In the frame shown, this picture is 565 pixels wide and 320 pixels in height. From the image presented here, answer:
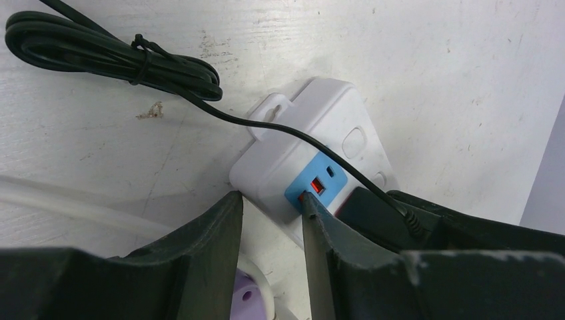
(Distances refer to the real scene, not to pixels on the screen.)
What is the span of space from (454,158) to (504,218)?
31.5cm

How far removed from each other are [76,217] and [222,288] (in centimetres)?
7.0

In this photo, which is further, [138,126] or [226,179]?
[226,179]

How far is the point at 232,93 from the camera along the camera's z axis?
0.14 metres

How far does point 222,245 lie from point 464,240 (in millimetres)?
123

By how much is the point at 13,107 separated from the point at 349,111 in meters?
0.14

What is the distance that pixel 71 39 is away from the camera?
0.292ft

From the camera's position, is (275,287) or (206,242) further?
(275,287)

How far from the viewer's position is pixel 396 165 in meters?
0.25

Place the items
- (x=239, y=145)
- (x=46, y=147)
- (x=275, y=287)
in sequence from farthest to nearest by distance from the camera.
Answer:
(x=275, y=287) → (x=239, y=145) → (x=46, y=147)

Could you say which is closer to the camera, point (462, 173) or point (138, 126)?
point (138, 126)

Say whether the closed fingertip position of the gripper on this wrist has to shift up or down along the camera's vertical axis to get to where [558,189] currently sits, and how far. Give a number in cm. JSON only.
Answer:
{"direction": "down", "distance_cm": 3.5}

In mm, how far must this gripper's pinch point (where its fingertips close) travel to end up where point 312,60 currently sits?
79

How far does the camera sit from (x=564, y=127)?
55.2 centimetres

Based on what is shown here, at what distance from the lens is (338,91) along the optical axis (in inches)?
5.73

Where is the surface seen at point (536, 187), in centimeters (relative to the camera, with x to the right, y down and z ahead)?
(55.2, 5.1, 61.6)

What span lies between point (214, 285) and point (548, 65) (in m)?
0.52

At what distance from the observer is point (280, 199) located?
0.14 meters

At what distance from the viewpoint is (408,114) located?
23.4 cm

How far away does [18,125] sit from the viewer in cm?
9.9

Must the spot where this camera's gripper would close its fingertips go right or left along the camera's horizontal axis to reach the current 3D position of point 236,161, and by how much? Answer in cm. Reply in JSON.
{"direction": "left", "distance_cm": 1.9}

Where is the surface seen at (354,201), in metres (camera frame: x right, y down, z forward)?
(0.042, 0.021, 0.165)

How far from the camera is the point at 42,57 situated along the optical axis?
8.8 cm

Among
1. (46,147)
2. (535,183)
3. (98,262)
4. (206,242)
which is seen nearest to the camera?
(98,262)

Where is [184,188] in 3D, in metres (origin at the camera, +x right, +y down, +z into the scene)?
(-0.047, 0.012, 0.142)

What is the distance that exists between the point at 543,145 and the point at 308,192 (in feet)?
1.95

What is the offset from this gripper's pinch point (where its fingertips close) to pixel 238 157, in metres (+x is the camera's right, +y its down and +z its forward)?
(-0.017, -0.020, 0.005)
